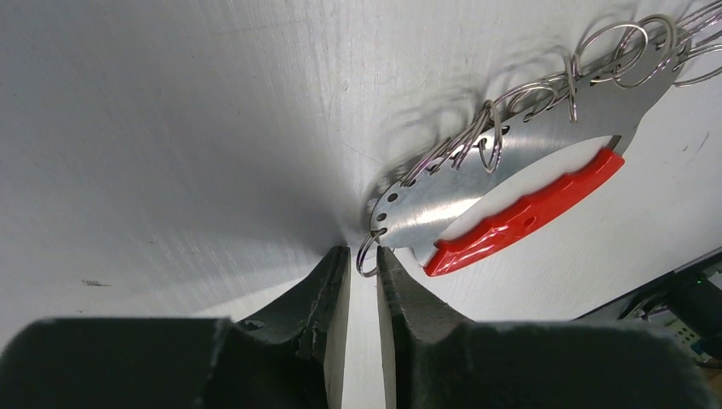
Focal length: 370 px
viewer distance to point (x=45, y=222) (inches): 3.8
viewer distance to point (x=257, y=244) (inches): 5.3
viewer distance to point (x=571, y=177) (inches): 7.4
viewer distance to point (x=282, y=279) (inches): 6.0
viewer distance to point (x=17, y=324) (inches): 4.5
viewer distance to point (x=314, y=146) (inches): 4.6
